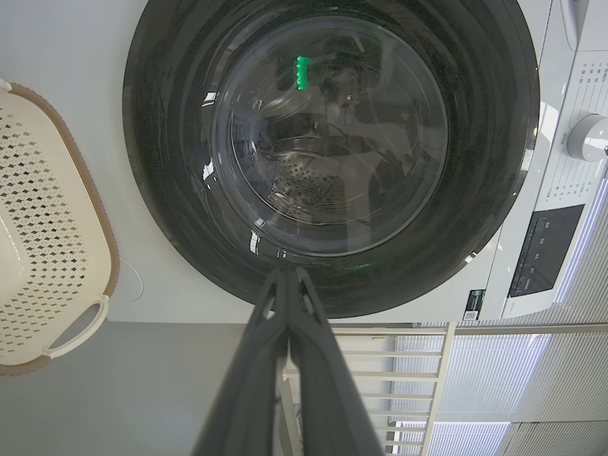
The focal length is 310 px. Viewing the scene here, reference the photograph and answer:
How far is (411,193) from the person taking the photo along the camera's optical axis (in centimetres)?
40.3

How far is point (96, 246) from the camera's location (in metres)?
0.44

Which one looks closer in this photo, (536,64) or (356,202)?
(536,64)

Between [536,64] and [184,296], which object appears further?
[184,296]

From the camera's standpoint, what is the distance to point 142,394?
70.0cm

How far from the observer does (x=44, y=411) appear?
0.45 meters

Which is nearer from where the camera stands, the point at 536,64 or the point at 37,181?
the point at 536,64

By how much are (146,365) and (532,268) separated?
788 millimetres

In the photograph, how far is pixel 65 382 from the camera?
1.625 feet

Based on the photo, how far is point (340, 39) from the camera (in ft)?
1.10

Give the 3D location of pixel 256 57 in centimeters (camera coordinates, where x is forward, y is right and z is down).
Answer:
(34.8, -5.4, -19.5)

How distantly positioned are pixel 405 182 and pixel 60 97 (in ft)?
1.49

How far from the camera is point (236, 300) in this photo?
20.02 inches

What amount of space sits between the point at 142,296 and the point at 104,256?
11.9cm

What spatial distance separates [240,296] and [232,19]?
0.34 metres

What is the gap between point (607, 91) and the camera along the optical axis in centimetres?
31.5

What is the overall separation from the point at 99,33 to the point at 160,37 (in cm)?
9.9

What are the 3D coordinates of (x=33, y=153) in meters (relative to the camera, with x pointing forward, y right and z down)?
(0.377, -0.348, -0.096)

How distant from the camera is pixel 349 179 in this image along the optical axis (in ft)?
1.38

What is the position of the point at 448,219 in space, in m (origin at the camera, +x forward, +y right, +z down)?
(0.376, 0.173, -0.010)

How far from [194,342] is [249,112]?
0.80m
